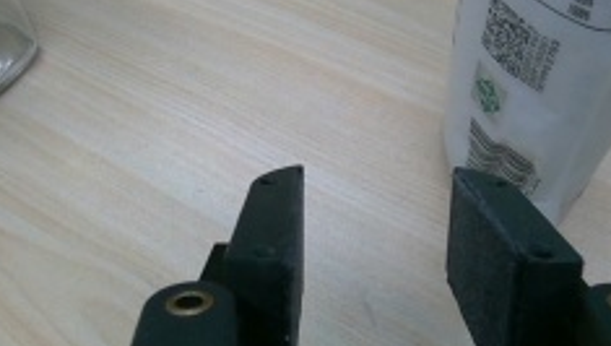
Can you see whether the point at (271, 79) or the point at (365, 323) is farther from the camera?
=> point at (271, 79)
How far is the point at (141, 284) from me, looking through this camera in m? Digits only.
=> 0.176
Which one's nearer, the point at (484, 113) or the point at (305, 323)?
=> point at (484, 113)
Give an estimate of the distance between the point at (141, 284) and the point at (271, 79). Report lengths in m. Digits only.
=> 0.096
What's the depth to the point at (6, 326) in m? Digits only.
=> 0.170
